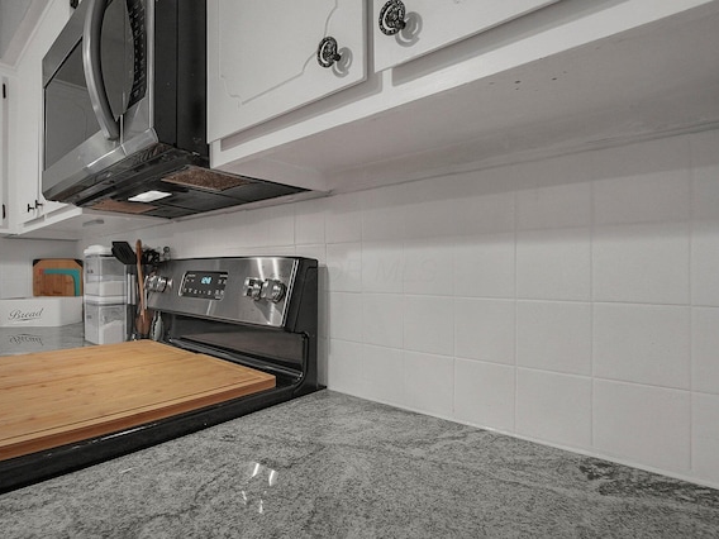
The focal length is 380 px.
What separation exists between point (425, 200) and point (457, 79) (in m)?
0.37

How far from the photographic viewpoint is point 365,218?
891mm

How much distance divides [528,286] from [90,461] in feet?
2.44

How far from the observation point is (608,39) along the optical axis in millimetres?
337

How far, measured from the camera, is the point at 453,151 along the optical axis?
2.32 ft

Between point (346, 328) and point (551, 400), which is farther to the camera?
point (346, 328)

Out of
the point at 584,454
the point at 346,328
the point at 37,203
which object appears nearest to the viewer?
the point at 584,454

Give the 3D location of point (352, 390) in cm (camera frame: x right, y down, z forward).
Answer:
(-2, 29, 92)

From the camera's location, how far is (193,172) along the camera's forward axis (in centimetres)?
84

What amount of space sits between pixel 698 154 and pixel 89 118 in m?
1.25

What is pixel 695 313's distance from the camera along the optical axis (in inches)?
20.6

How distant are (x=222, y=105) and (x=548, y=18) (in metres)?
0.56

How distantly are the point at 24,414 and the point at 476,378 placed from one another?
0.78 metres

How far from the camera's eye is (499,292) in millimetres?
689

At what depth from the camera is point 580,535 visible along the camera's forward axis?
16.6 inches

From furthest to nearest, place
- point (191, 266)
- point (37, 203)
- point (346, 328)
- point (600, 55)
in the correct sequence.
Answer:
point (37, 203)
point (191, 266)
point (346, 328)
point (600, 55)

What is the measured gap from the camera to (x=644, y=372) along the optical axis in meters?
0.56

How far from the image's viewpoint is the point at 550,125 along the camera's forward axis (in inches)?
23.4

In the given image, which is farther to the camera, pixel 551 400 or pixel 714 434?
pixel 551 400

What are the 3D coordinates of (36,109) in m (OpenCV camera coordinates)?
(-1.37, -0.68, 1.60)

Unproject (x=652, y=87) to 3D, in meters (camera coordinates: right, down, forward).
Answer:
(0.37, -0.23, 0.48)

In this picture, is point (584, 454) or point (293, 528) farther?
point (584, 454)

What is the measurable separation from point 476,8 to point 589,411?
0.58 metres
